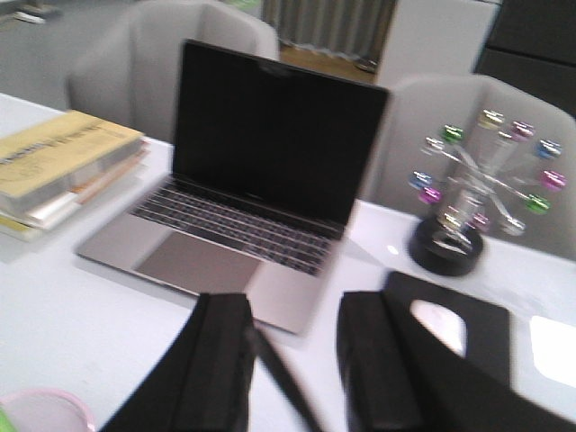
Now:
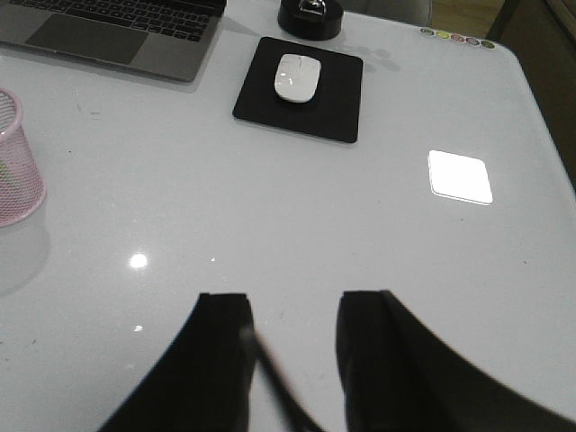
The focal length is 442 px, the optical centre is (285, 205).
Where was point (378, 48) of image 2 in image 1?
[528, 292]
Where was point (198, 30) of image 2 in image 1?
[315, 258]
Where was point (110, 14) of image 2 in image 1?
[228, 234]
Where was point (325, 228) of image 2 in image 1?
out of view
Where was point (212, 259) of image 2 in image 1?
out of view
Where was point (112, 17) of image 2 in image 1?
[228, 238]
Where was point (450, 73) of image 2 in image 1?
out of view
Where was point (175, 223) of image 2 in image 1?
out of view
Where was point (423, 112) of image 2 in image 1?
out of view
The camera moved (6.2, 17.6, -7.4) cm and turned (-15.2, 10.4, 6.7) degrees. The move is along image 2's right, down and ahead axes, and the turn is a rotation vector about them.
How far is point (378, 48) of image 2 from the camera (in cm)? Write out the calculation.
Same point in image 1: (528, 292)
Lens distortion: small
Corrected for the turn = (528, 292) rotated by (15.2, -10.4, -6.7) degrees = (431, 149)
Parallax in y = 149 - 48 = 101 px
Pixels from centre = 149 - 205 = -56 px
Depth = (focal length × move down - pixels from centre × move ahead) / parallax = (442 × 17.6 - (-56) × (-7.4)) / 101 = (7779.2 - 414.4) / 101 = 7364.8 / 101 = 72.9 cm
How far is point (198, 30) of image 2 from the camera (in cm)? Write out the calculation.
Same point in image 1: (315, 258)
Lens distortion: small
Corrected for the turn = (315, 258) rotated by (15.2, -10.4, -6.7) degrees = (233, 141)
Parallax in y = 141 - 30 = 111 px
Pixels from centre = 141 - 205 = -64 px
Depth = (focal length × move down - pixels from centre × move ahead) / parallax = (442 × 17.6 - (-64) × (-7.4)) / 111 = (7779.2 - 473.6) / 111 = 7305.6 / 111 = 65.8 cm
